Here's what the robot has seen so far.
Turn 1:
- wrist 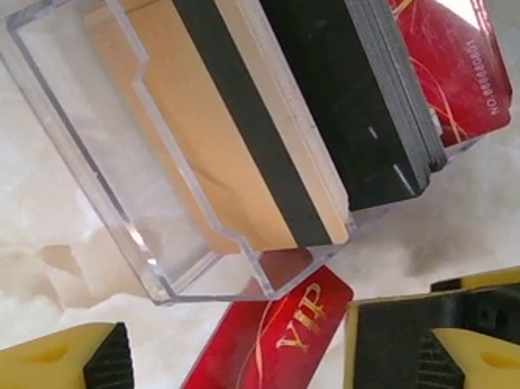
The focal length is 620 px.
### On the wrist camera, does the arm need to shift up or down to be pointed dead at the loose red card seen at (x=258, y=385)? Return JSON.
{"result": "down"}

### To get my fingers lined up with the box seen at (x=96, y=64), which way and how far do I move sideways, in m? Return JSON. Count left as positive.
{"left_m": 0.057}

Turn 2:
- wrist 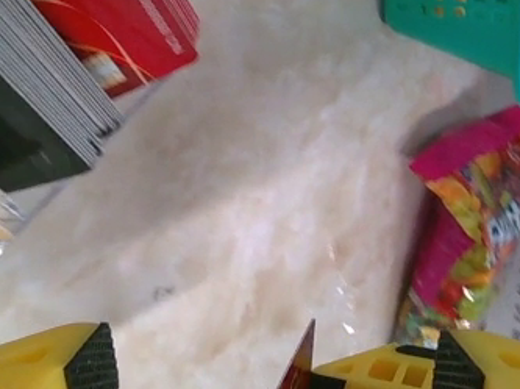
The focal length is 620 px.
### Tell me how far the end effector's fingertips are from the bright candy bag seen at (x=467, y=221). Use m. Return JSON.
{"result_m": 0.403}

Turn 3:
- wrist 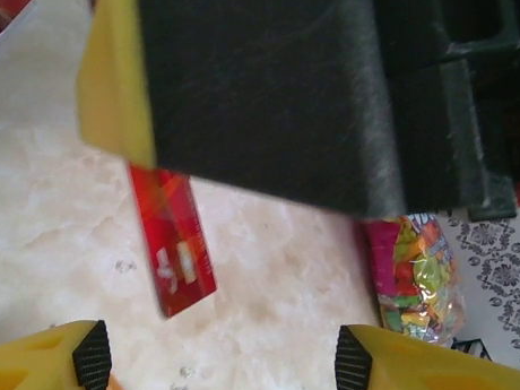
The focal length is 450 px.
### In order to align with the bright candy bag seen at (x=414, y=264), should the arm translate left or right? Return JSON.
{"result": "right"}

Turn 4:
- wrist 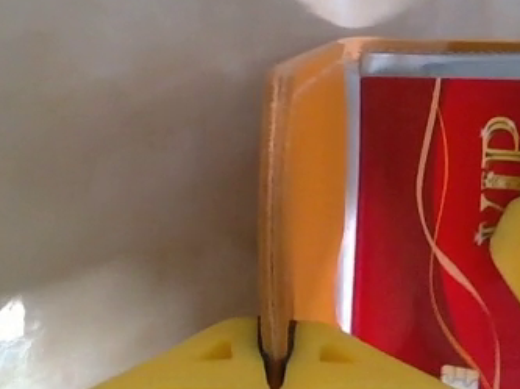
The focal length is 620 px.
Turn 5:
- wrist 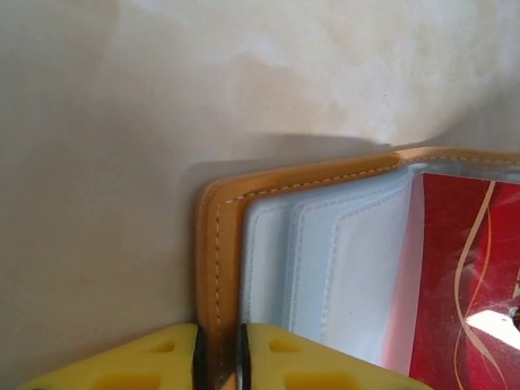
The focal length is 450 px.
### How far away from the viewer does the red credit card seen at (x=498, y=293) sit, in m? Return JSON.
{"result_m": 0.113}

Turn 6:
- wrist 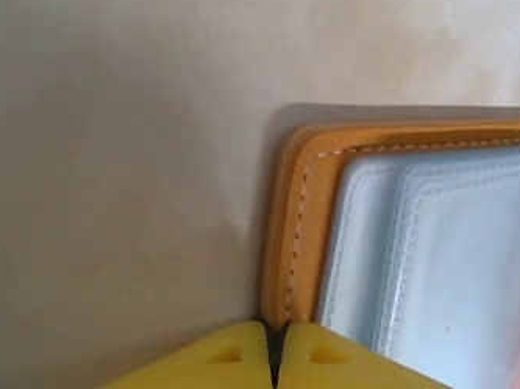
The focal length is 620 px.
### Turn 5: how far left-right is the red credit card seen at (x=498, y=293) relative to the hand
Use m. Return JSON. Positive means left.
{"left_m": -0.071}

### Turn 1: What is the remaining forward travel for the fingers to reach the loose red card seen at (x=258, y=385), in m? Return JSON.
{"result_m": 0.098}

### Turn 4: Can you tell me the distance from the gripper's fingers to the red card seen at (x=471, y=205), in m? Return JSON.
{"result_m": 0.065}

